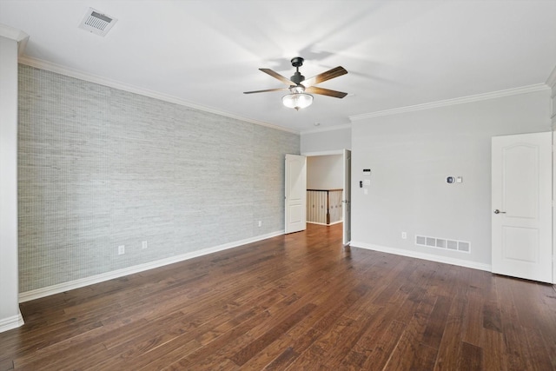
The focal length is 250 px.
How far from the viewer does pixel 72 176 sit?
3.40 metres

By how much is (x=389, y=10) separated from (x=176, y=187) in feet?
12.9

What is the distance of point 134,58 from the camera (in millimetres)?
3049

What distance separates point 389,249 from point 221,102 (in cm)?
436

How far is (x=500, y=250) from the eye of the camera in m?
3.93

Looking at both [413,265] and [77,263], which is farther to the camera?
[413,265]

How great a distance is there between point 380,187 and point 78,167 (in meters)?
5.14

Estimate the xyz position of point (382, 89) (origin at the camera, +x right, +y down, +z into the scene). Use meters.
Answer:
(1.62, -1.49, 3.91)

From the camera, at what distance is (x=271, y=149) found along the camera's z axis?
6434 millimetres

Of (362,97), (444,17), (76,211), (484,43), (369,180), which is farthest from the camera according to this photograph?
(369,180)

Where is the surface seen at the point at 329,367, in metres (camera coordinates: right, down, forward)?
(0.41, 1.43, 1.99)

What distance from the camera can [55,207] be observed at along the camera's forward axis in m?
3.26

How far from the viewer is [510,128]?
396cm

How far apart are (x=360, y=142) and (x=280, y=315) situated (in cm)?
401

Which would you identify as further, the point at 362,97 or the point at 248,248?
the point at 248,248

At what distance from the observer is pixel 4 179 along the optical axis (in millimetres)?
2459

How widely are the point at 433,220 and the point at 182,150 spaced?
4.74 m

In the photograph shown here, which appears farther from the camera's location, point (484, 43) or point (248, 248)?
point (248, 248)

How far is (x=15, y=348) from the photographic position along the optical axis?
220cm

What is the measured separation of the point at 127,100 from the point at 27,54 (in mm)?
1148

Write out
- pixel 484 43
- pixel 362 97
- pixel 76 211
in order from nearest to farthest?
pixel 484 43
pixel 76 211
pixel 362 97

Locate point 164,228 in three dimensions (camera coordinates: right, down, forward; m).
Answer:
(-1.96, 0.74, 4.37)

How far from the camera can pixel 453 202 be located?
4.43 meters
